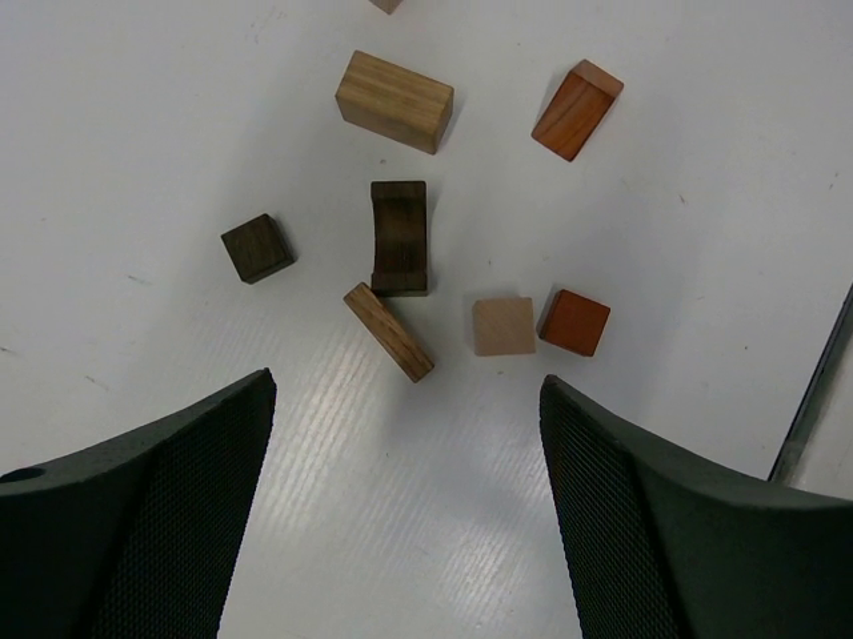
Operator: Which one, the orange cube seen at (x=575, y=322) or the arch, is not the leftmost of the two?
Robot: the orange cube
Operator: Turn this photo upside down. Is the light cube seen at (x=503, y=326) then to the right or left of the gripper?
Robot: left
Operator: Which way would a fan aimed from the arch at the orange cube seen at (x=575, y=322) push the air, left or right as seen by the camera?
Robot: right
